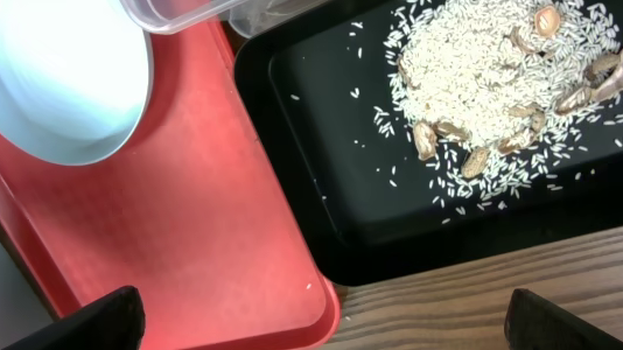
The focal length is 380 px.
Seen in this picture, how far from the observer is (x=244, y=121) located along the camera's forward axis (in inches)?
11.63

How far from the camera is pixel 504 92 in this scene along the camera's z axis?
0.239 meters

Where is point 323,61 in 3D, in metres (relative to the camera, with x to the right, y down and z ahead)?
(0.009, -0.080, 0.265)

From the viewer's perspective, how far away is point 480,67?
0.781 ft

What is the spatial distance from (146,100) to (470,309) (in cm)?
30.4

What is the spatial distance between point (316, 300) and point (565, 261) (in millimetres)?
198

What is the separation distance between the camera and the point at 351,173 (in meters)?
0.287

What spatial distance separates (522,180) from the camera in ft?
0.846

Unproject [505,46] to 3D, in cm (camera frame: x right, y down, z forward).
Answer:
(12.2, -8.1, 23.1)

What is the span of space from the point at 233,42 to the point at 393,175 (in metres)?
0.151

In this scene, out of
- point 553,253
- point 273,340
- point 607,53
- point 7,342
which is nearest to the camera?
point 607,53

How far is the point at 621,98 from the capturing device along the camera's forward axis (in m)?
0.226

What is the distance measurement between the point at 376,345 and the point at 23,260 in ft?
1.234

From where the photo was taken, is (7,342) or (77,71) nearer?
(77,71)

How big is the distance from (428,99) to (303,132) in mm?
93

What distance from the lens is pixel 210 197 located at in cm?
32.6

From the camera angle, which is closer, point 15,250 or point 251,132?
point 251,132

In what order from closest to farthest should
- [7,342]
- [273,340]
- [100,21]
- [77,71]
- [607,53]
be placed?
[607,53] < [100,21] < [77,71] < [273,340] < [7,342]

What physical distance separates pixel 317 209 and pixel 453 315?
142 millimetres

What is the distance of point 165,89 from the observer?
0.993 ft

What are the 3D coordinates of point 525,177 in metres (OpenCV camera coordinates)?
(0.149, 0.002, 0.257)

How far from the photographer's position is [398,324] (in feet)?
1.058

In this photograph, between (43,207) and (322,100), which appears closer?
(322,100)
